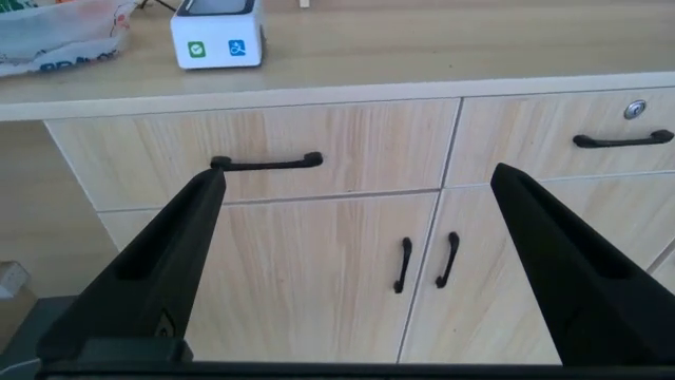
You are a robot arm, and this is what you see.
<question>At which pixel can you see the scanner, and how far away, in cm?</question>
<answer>(217, 38), 39.0 cm</answer>
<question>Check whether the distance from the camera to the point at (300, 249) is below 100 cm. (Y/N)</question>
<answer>Y</answer>
